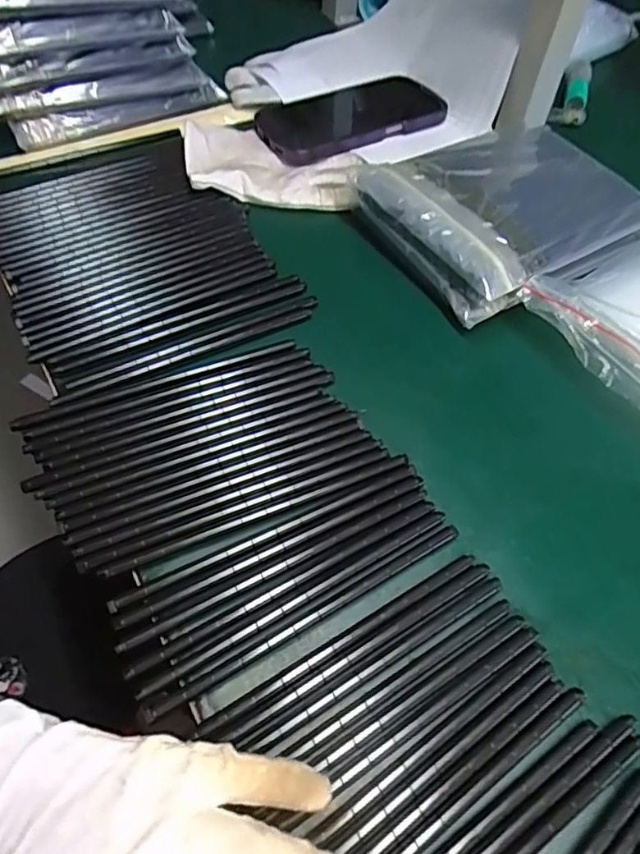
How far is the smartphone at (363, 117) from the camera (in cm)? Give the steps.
Edge pixels: (263, 141), (442, 99)
Physical size across the view ≈ 16.3 cm
Size in the image = √((442 − 263)² + (141 − 99)²) = 184 px
Focal length ≈ 590 px
Depth = focal length × physical size / size in the image = 590 × 16.3 / 184 = 52.3 cm
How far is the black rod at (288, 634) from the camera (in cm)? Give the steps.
Edge pixels: (144, 720), (449, 526)
Physical size across the view ≈ 17.4 cm
Size in the image = √((449 − 144)² + (720 − 526)²) = 361 px
Depth = focal length × physical size / size in the image = 590 × 17.4 / 361 = 28.4 cm
